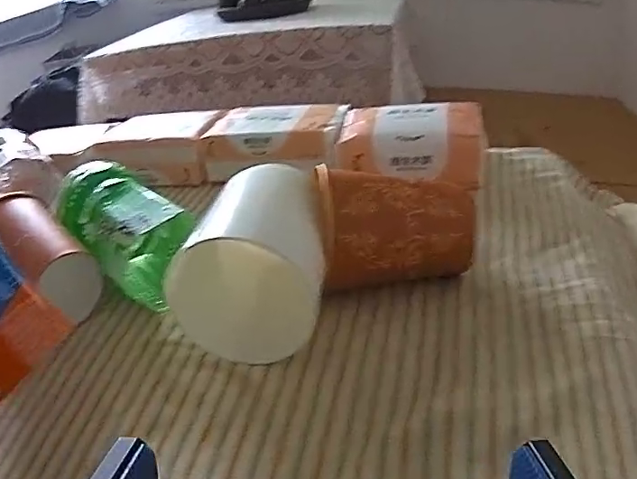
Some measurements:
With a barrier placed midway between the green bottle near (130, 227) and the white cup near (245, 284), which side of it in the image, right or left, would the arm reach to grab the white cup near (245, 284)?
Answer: right
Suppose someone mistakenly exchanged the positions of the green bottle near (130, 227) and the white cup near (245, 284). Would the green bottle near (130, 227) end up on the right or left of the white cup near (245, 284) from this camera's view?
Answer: right
